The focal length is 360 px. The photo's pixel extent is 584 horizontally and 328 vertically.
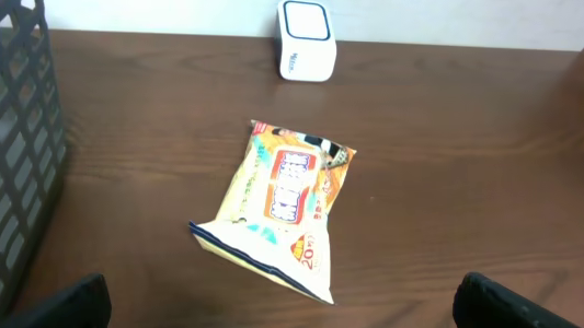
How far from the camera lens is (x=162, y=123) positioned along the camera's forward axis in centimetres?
44.2

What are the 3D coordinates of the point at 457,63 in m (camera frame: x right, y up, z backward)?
(0.334, 0.203, -0.734)

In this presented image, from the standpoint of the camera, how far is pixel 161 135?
42.7 cm

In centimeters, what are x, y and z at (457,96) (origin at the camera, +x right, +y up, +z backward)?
(28.9, 11.8, -63.5)

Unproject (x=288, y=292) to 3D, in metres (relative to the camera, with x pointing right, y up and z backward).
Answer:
(-0.003, -0.116, -0.317)

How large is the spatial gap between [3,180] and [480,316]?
0.272 metres

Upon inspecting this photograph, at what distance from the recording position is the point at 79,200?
0.338m

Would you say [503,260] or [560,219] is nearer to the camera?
[503,260]

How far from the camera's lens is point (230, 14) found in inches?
24.32

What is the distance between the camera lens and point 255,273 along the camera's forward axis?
324 millimetres

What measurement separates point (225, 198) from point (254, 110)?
0.168m

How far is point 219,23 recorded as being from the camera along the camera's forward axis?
0.624 m

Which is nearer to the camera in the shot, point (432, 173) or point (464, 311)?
point (464, 311)

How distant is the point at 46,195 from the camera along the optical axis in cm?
30.1

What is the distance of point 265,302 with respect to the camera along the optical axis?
12.05 inches

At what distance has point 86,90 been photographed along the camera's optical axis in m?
0.457

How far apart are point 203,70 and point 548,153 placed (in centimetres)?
54.4

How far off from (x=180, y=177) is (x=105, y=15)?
36.6 cm

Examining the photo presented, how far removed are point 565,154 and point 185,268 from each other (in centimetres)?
58.7

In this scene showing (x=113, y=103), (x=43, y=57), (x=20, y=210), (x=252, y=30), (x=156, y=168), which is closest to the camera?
(x=20, y=210)

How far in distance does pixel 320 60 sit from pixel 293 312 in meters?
0.380

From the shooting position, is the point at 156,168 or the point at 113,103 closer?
the point at 156,168

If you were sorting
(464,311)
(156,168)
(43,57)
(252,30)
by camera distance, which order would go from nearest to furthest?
(464,311)
(43,57)
(156,168)
(252,30)
